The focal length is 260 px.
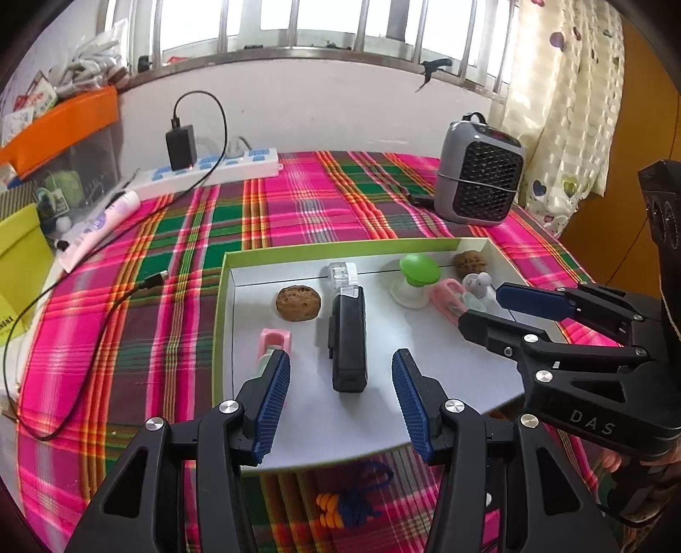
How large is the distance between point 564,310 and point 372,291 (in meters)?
0.147

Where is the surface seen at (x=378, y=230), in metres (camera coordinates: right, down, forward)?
(0.040, -0.063, 0.275)

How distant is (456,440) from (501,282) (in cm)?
20.4

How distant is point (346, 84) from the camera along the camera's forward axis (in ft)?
1.383

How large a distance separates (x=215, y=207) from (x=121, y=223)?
5.78 inches

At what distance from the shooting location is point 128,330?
6.28 inches

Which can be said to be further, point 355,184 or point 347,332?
point 355,184

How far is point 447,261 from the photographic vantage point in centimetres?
23.6

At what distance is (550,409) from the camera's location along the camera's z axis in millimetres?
64

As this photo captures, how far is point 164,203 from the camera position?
0.296 meters

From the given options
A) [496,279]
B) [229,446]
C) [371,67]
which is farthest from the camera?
[371,67]

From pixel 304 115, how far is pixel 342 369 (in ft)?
1.695

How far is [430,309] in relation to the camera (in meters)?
0.204

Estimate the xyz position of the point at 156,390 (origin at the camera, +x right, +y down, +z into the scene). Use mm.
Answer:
(-123, 68, 134)

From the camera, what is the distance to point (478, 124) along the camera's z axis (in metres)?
0.225

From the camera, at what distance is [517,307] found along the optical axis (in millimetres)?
149

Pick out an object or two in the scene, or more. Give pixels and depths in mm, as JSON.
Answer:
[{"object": "tray", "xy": [227, 298], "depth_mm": 171}]

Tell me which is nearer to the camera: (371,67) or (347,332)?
(347,332)
